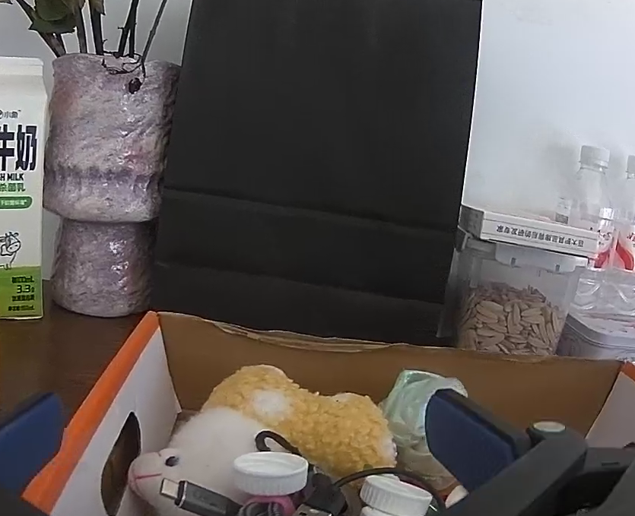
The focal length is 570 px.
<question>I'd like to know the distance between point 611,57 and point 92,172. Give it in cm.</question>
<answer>55.5 cm.</answer>
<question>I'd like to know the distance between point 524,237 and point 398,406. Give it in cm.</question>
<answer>18.2 cm.</answer>
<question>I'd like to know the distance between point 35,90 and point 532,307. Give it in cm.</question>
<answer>47.3 cm.</answer>
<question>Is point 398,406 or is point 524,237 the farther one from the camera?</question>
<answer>Point 524,237.</answer>
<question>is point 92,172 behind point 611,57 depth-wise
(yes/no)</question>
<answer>No.</answer>
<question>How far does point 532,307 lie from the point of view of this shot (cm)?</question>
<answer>48.0 cm.</answer>
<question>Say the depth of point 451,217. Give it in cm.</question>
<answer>46.7 cm.</answer>
